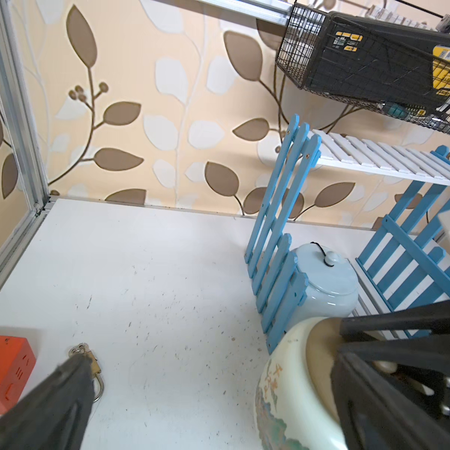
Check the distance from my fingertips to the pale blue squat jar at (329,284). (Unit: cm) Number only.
31
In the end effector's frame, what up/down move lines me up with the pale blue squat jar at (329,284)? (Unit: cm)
down: 15
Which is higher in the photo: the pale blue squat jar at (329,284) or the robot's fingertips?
the pale blue squat jar at (329,284)
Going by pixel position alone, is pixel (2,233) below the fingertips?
no
